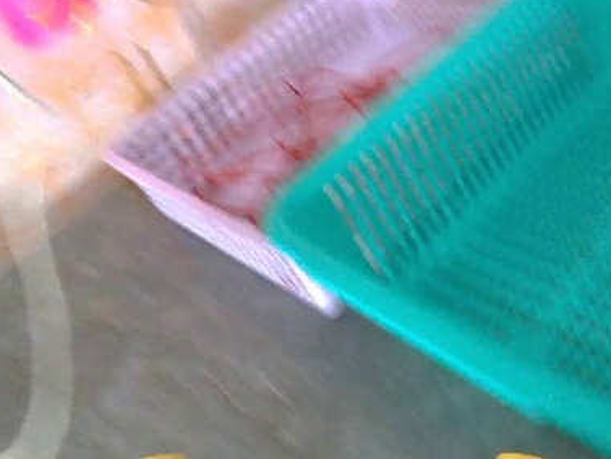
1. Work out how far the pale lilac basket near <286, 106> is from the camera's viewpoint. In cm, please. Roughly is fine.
63 centimeters.
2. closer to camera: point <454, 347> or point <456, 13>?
Point <454, 347>.
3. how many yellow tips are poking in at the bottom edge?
There are two.
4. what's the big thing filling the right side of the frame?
teal green plastic basket
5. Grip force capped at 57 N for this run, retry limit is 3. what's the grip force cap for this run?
57 N
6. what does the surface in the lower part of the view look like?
It's a plain grey surface, blurry in this shot.
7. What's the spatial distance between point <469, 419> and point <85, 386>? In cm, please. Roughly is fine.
29 centimeters.
